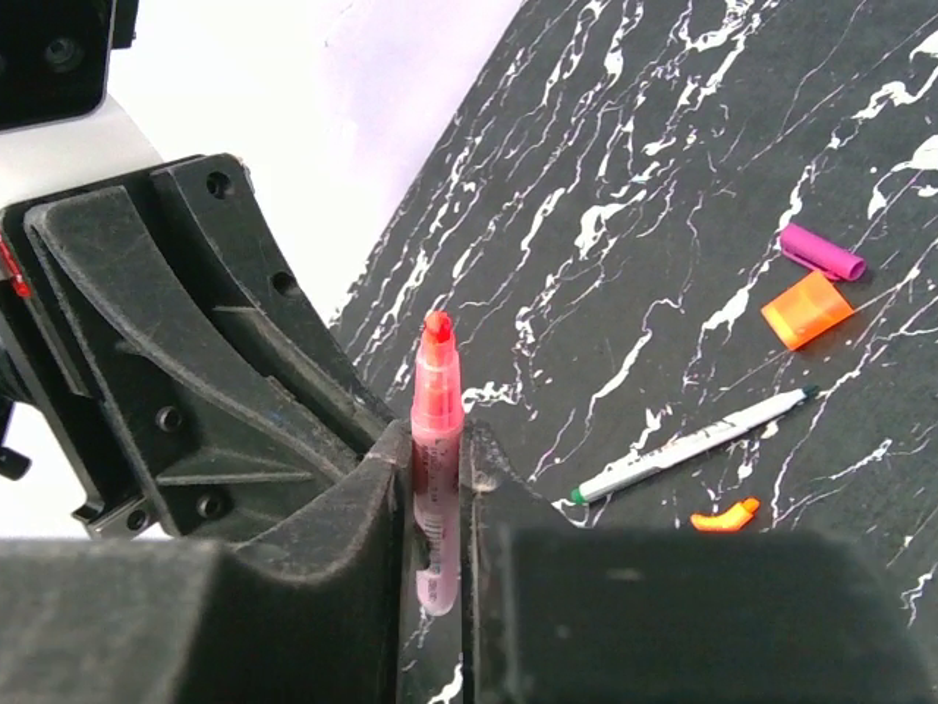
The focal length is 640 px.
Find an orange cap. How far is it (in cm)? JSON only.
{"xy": [803, 308], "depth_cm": 28.7}
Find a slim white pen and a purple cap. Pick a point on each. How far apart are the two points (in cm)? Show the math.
Slim white pen: pixel (691, 445), depth ≈ 31.0 cm
Purple cap: pixel (820, 250), depth ≈ 29.3 cm
Offset in the image plane ≈ 10.7 cm
Depth offset = 31.0 − 29.3 = 1.7 cm
Total distance = √(offset in the image plane² + depth offset²) = √(10.7² + 1.7²) = 10.8 cm
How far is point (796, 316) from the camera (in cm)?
28.8
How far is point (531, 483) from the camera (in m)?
0.383
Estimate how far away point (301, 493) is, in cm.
16.6
